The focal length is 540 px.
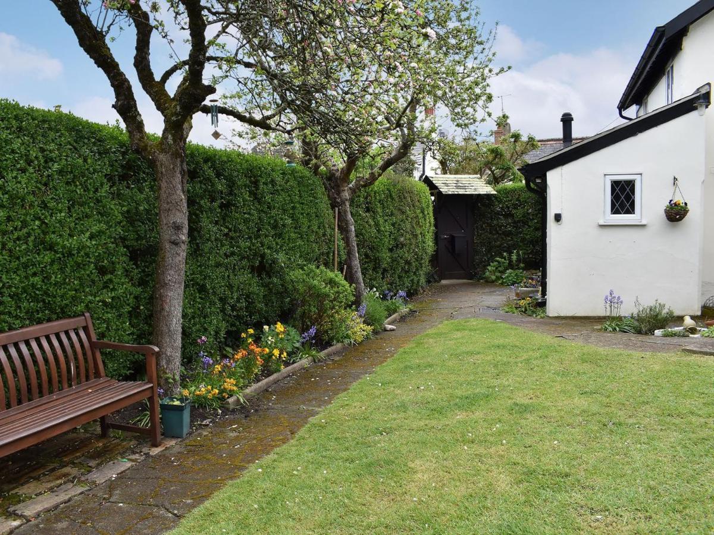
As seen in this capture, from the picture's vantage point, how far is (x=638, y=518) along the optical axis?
3.18 meters

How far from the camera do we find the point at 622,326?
359 inches

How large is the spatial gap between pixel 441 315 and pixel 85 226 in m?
7.96

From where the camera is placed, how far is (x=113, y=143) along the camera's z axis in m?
5.34

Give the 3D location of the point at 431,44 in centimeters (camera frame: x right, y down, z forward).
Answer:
(130, -392, 951)

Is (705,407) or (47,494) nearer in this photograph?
(47,494)

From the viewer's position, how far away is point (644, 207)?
33.2 ft

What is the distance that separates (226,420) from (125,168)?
2788 millimetres

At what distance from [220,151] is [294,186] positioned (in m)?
1.88

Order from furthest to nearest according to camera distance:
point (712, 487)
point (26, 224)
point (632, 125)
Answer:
point (632, 125) > point (26, 224) > point (712, 487)

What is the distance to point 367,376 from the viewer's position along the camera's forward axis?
6844mm

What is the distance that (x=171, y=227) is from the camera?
537 cm

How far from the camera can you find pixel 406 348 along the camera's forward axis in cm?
839

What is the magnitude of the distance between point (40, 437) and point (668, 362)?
6504mm

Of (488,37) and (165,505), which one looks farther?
(488,37)

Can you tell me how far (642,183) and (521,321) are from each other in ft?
11.2

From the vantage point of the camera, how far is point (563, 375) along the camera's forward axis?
618 centimetres

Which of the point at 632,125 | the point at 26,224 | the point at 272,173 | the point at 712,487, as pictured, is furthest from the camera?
the point at 632,125

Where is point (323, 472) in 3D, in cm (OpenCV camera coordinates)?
(-24, 152, 402)

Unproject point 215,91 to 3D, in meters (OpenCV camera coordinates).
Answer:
(-1.39, -1.72, 5.30)

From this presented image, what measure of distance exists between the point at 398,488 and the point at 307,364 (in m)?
4.10

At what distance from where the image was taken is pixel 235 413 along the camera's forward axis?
5625 millimetres

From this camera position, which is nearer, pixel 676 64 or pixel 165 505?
pixel 165 505
